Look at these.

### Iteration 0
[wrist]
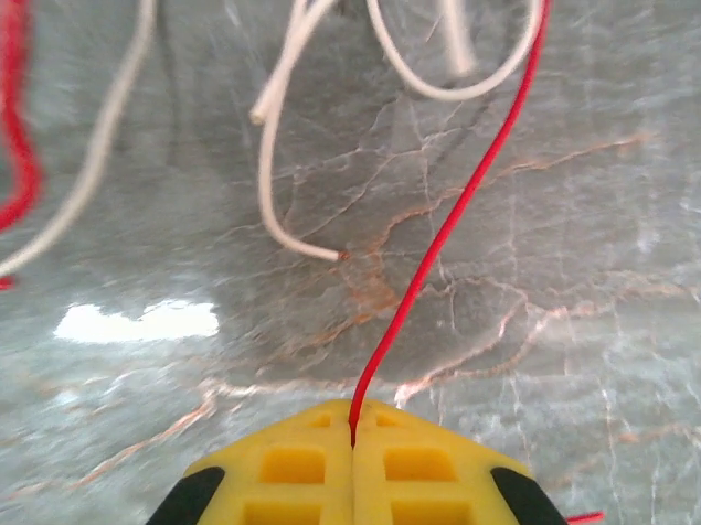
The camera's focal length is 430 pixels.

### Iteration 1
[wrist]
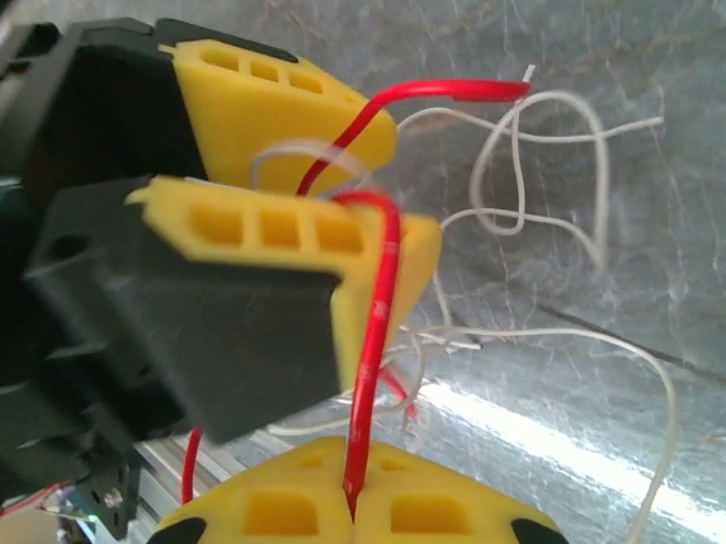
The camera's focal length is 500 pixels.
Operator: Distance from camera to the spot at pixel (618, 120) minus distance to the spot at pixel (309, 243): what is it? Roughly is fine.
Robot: Around 2in deeper.
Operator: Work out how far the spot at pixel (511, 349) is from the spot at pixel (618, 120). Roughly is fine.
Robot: Somewhere around 3in.
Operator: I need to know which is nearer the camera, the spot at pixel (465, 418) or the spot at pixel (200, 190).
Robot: I'd say the spot at pixel (200, 190).
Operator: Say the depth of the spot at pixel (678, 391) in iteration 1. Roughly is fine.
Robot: Its depth is about 5in.
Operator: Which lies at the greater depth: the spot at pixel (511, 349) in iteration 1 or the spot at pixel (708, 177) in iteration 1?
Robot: The spot at pixel (511, 349) in iteration 1 lies farther out.
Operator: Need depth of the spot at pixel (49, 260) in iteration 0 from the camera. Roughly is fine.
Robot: Its depth is about 4in.
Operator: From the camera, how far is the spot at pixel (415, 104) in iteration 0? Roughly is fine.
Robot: It's 3in away.
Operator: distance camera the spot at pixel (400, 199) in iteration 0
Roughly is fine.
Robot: 4in, roughly.
